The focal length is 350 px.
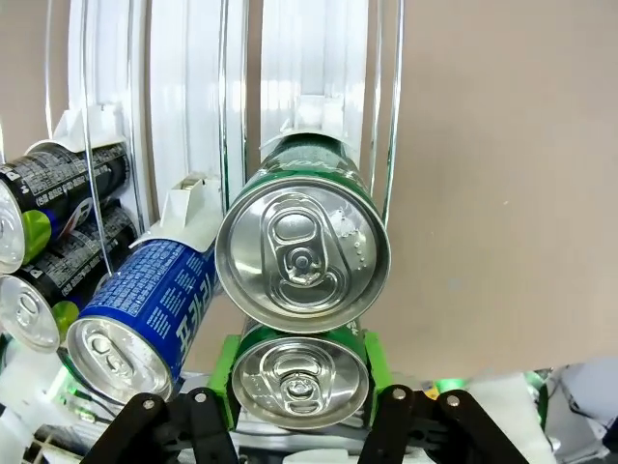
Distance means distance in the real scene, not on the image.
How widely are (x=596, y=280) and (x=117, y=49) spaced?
45.9 centimetres

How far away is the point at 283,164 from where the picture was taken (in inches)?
4.38

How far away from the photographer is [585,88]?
0.642 feet

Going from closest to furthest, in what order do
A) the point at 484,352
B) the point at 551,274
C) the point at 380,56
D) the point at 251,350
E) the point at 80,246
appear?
the point at 251,350 → the point at 80,246 → the point at 380,56 → the point at 551,274 → the point at 484,352

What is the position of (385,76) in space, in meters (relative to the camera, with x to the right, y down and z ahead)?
(0.049, -0.105, 0.205)

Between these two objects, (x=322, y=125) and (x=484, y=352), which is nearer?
(x=322, y=125)

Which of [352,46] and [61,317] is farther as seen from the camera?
[352,46]

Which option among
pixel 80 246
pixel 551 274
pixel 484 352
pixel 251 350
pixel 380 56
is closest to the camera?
pixel 251 350

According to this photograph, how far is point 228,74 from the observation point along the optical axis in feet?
0.661

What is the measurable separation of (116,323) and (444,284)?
23.8 centimetres

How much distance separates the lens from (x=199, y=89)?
0.205 meters

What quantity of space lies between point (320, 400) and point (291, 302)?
0.039 meters

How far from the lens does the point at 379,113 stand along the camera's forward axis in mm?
215

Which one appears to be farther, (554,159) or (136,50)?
(554,159)

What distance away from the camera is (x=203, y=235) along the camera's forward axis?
0.628 feet

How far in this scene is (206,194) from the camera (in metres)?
0.224

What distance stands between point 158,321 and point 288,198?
0.078 meters

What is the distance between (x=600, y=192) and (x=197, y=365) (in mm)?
406

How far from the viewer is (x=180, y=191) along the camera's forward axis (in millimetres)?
197

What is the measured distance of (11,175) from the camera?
0.118 metres

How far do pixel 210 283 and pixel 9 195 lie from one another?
0.115m

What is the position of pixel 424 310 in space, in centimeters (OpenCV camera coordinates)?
(9.6, 5.8, 28.0)

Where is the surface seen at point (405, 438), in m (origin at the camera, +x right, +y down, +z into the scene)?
(0.025, 0.052, 0.081)
